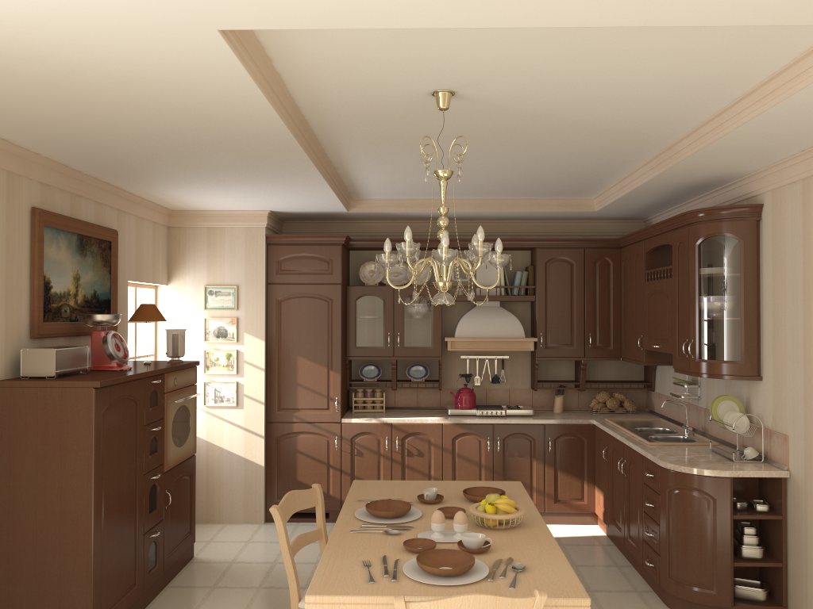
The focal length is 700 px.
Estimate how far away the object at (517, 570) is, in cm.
239.0
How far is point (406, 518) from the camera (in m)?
3.116
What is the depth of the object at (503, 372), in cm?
617.6
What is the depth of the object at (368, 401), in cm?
605.7
